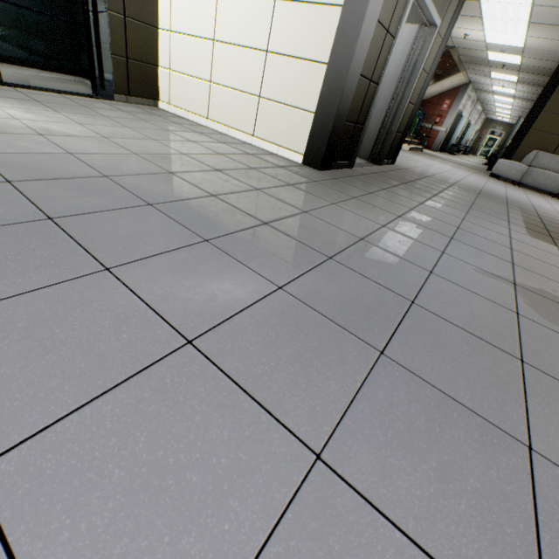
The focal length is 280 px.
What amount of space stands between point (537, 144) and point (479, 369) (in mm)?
11826

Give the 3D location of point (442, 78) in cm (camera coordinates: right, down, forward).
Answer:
(718, -887, 1231)

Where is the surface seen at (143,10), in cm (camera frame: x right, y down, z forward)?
(-206, -409, 425)

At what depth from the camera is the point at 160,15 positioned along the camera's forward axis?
4418 millimetres

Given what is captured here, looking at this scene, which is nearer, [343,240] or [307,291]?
[307,291]

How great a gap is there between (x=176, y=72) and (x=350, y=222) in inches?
173

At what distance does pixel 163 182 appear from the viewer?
2.02 metres

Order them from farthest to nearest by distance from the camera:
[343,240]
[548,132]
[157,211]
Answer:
[548,132] > [343,240] > [157,211]

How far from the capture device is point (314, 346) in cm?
102

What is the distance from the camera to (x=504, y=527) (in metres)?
0.67

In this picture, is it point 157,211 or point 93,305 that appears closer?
point 93,305

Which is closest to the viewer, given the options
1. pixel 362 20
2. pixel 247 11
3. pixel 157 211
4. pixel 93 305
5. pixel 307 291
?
pixel 93 305

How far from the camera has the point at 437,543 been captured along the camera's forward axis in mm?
610

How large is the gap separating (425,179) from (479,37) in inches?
246

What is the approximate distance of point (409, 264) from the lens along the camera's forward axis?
6.02 feet

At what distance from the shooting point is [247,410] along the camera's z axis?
76 cm

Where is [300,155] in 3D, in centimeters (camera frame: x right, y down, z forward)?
(29, -169, 379)

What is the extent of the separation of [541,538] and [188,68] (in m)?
5.85

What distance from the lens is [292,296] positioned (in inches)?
48.8

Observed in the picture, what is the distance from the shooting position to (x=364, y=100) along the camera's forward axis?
376 cm

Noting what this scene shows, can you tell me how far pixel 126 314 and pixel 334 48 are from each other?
3.63 m

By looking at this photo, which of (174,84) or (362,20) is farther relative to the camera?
(174,84)

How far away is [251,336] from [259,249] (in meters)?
0.66
